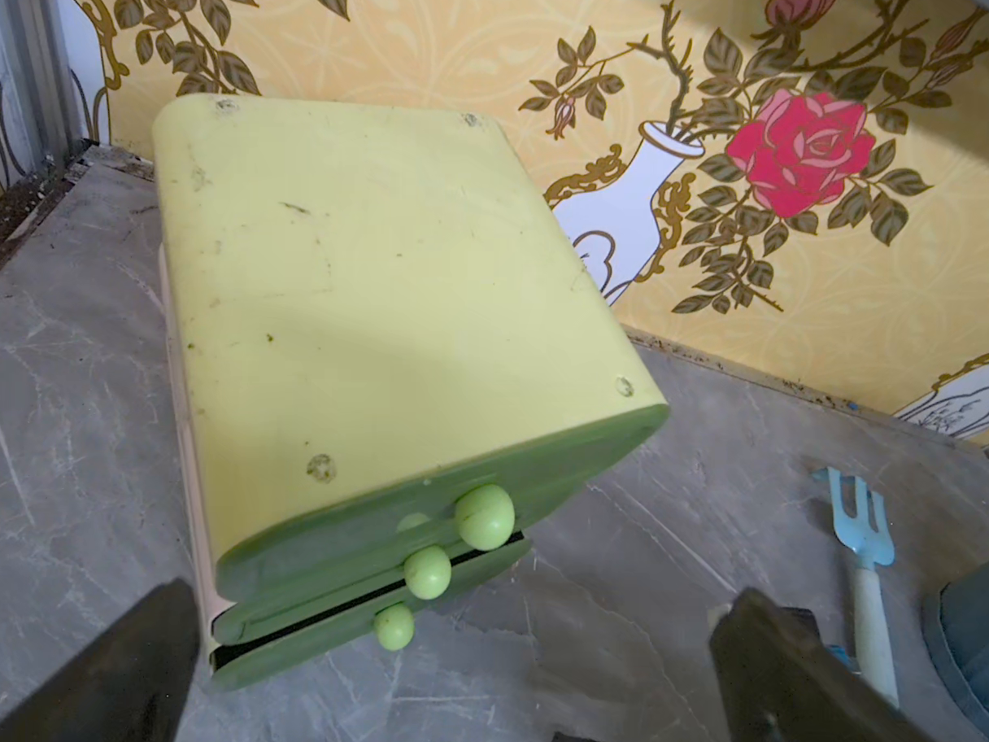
(1) How far must you still advance to be level with the round green knob at (x=487, y=504)? (Unit: centimeters)
Solution: 9.5cm.
(2) The round green knob at (x=487, y=504): left or right of the hand?
Solution: Right.
